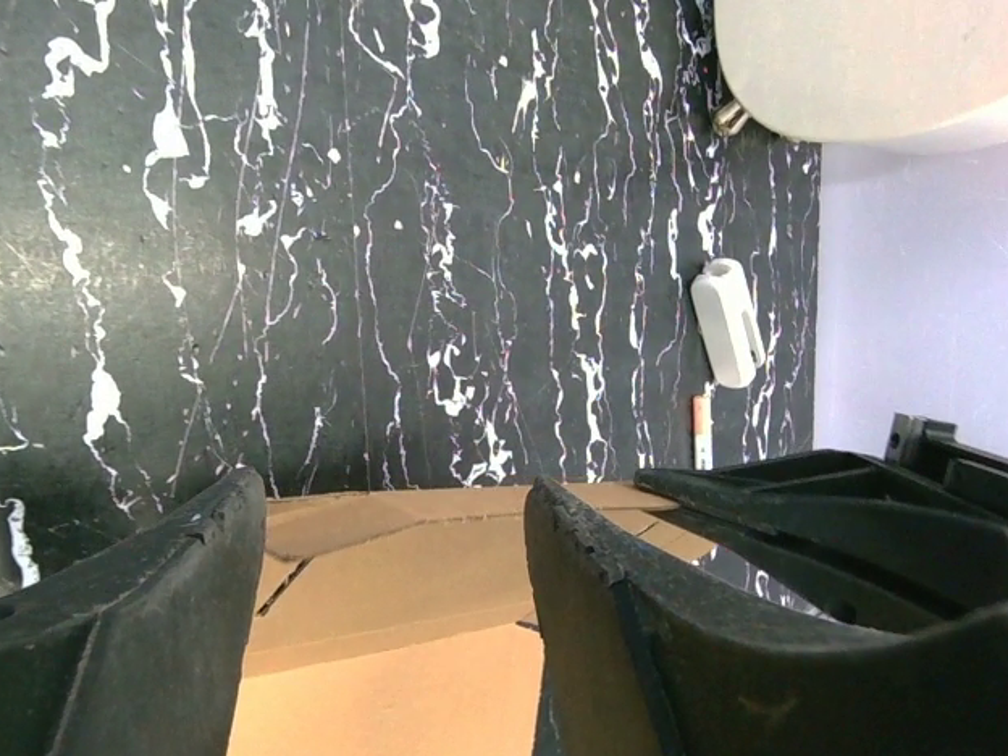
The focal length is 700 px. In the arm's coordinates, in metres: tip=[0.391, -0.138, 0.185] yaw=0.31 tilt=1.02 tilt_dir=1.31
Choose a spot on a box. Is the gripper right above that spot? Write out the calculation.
Box: pixel (383, 679)
Going straight down, the gripper lands at: (117, 413)
Offset right in the image ≈ 0.133 m
Offset up in the image ≈ -0.151 m
Image right, in the arm's axes = (cos(yaw), sin(yaw)) = (cos(0.31), sin(0.31)) = (0.952, 0.305)
Image up, in the arm's axes = (-sin(yaw), cos(yaw)) = (-0.305, 0.952)
Move = offset right × image right + offset up × image up = 0.133 × (0.952, 0.305) + (-0.151) × (-0.305, 0.952) = (0.173, -0.103) m
Goal = tip + move = (0.391, -0.138) + (0.173, -0.103) = (0.564, -0.241) m
Length of the move = √(0.173² + (-0.103)²) = 0.201 m
Lined up (within 0.02 m)? 0.201 ≥ 0.02, so no
